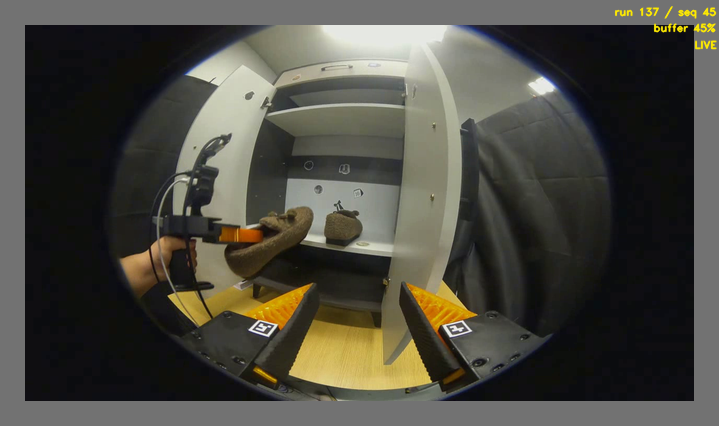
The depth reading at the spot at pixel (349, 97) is 500 mm.
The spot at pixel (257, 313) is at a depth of 79 mm.
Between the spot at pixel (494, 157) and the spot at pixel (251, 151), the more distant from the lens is the spot at pixel (494, 157).
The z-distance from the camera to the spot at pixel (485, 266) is 726 mm.
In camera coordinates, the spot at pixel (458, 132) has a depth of 118 mm.
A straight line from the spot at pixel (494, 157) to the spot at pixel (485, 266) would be 723 mm long.
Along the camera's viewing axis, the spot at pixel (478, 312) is 641 mm out.
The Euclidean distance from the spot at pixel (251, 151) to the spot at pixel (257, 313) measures 534 mm.
